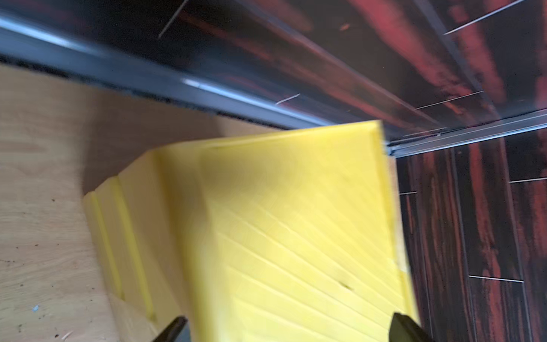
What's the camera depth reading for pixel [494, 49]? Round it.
About 33 cm.
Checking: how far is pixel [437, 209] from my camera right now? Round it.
About 75 cm.
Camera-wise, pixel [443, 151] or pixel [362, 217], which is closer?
Pixel [362, 217].
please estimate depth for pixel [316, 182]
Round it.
About 16 cm.
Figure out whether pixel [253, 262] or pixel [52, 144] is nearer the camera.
Pixel [253, 262].
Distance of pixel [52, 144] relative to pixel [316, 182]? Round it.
About 26 cm.
